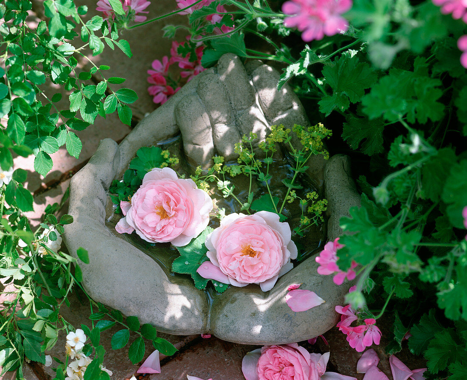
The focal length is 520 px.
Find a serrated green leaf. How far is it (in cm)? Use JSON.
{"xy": [350, 76], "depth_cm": 51.2}
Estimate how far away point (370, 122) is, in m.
0.53
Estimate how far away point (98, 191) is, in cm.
57.0
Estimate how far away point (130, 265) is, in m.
0.52
